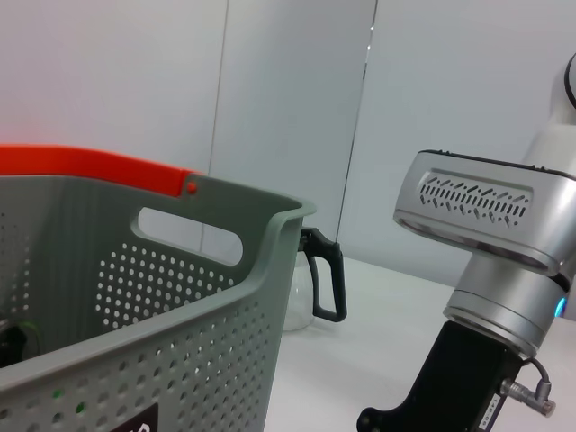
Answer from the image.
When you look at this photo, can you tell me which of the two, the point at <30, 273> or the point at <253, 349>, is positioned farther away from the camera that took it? the point at <30, 273>
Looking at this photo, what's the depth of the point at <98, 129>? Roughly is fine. 515 millimetres
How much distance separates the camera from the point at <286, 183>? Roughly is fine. 839 millimetres
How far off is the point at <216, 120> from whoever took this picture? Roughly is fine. 661 millimetres
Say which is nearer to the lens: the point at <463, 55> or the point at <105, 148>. the point at <105, 148>
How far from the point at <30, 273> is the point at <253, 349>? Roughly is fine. 232 millimetres
